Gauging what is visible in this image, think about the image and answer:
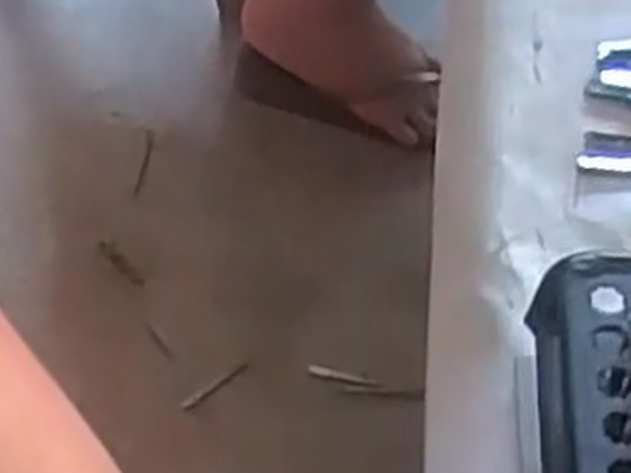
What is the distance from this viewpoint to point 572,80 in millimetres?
431

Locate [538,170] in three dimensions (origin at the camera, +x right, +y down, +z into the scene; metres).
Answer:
(0.075, -0.022, 0.411)

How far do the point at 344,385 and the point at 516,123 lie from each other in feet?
1.76

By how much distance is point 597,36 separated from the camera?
0.44 m

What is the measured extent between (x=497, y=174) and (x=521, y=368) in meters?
0.08

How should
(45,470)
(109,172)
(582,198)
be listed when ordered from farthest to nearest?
(109,172), (582,198), (45,470)

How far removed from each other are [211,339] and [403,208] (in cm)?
19.0

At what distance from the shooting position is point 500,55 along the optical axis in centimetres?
43.8

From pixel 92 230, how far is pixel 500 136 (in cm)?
63.4

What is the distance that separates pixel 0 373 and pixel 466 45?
25.3 cm

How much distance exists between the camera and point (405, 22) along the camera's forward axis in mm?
1046

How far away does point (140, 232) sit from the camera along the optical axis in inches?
39.12

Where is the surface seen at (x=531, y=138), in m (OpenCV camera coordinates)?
(0.074, -0.034, 0.416)

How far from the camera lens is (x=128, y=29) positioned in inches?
42.86

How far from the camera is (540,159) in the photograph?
0.41 meters

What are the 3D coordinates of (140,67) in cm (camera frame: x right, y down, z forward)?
(-15.9, -15.4, 108.5)

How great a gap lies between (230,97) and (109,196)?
0.14 metres

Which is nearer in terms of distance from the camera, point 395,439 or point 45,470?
point 45,470

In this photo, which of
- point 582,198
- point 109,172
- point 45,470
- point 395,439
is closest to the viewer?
point 45,470

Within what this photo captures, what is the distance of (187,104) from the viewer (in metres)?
1.07

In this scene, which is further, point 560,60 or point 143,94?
point 143,94

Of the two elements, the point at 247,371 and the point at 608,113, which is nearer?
the point at 608,113

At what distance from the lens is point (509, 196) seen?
1.315 ft
